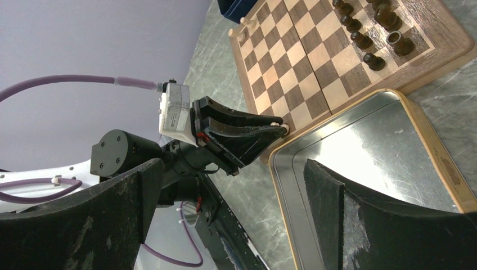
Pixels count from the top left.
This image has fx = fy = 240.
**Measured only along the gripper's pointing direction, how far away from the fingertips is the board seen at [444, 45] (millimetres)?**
128

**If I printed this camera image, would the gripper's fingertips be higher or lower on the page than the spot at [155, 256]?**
higher

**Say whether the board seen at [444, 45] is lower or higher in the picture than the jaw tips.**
higher

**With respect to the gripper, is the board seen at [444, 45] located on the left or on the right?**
right

